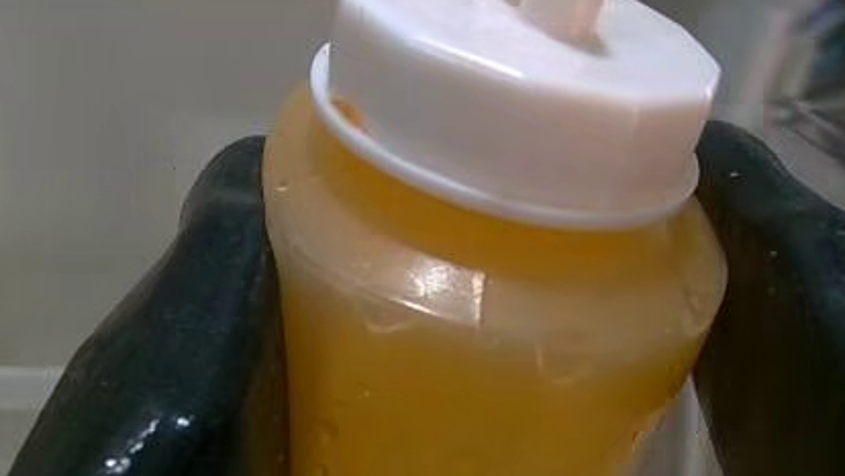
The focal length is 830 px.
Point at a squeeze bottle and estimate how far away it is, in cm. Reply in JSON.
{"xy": [503, 274], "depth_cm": 6.3}
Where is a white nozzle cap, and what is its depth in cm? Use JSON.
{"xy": [552, 111], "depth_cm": 5.8}
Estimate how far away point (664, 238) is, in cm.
7.2
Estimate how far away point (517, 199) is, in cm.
6.1
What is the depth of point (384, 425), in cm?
6.7
